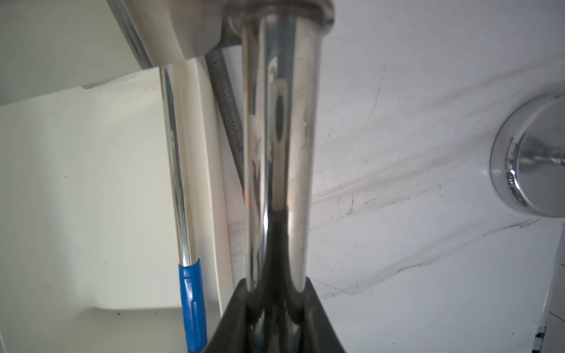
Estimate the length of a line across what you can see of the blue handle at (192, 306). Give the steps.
True size: about 2.3 cm
Opposite edges: (182, 307), (204, 305)
Size in the image = sqrt((204 - 182)^2 + (307 - 305)^2) = 22 px
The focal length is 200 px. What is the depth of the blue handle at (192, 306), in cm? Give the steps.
Distance from the camera = focal length * true size / size in the image = 200 * 2.3 / 22 = 20.9 cm
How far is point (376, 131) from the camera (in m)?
0.257
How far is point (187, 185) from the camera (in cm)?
20.0
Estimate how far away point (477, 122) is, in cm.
25.6
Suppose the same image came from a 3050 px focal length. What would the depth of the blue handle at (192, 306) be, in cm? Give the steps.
Distance from the camera = focal length * true size / size in the image = 3050 * 2.3 / 22 = 318.9 cm
